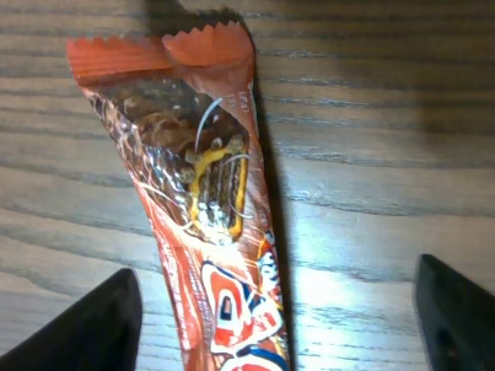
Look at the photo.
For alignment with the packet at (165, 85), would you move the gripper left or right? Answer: left
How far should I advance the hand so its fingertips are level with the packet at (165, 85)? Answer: 3.7 cm
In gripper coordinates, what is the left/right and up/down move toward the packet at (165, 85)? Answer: left 2.9 cm, then up 4.1 cm
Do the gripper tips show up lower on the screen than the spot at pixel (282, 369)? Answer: no
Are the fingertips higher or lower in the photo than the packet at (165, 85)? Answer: lower
